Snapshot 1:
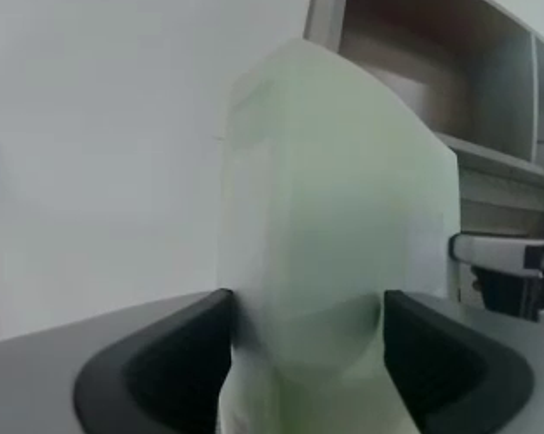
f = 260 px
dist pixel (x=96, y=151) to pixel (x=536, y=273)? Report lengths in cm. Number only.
50.1
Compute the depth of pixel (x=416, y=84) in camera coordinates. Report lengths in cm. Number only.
33.9
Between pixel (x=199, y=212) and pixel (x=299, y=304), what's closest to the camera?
pixel (x=299, y=304)
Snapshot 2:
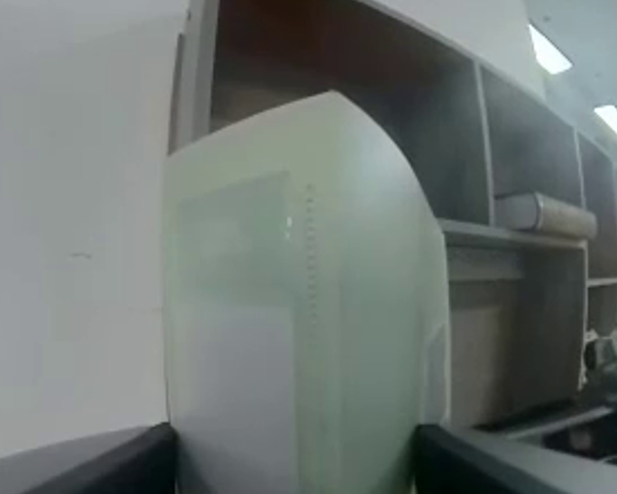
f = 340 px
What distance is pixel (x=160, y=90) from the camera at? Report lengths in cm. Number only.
33.3
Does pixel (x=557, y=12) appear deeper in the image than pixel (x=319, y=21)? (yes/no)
Yes
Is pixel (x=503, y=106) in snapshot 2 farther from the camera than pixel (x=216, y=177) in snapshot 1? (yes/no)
Yes
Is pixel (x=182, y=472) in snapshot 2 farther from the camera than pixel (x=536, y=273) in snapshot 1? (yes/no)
No
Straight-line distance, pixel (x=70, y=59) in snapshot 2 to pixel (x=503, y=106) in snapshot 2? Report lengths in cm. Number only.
57.6
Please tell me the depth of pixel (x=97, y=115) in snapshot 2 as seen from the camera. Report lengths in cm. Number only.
30.2
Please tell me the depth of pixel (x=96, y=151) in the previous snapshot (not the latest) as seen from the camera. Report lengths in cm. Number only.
32.9
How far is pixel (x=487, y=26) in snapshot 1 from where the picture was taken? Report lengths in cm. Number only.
23.9
